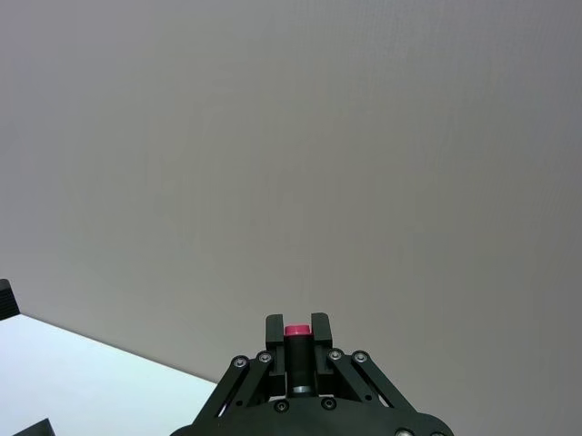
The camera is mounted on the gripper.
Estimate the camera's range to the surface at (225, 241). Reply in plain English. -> It's about 31.1cm away.
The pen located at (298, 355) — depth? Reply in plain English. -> The camera is 14.0cm from the pen located at (298, 355).
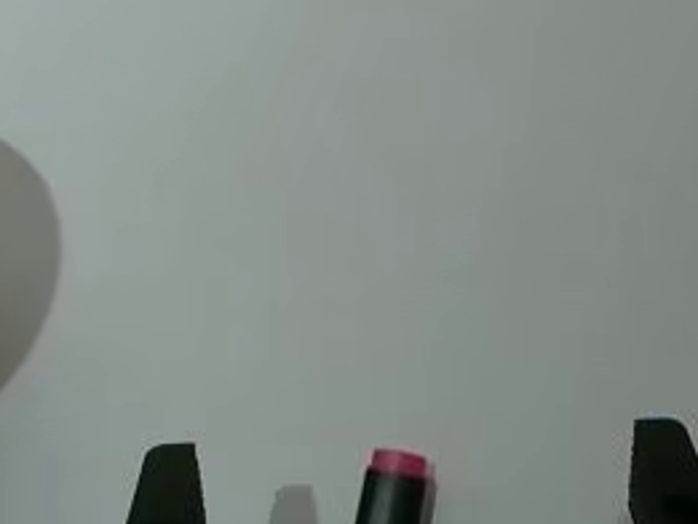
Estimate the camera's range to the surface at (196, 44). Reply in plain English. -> It's about 29.0cm away.
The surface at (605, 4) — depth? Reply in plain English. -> The camera is 27.9cm from the surface at (605, 4).
